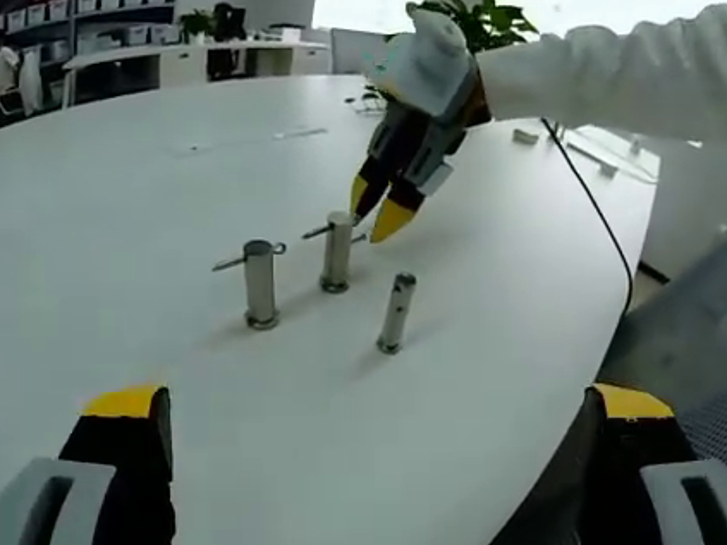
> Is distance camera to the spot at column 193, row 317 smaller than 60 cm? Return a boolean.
true
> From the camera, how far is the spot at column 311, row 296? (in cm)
approximately 29.5 cm
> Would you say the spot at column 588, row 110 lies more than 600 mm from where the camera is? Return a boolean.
false
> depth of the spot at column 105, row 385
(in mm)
approximately 191 mm
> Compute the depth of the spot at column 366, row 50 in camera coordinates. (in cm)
approximately 160.3 cm
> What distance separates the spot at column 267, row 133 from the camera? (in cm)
approximately 60.3 cm
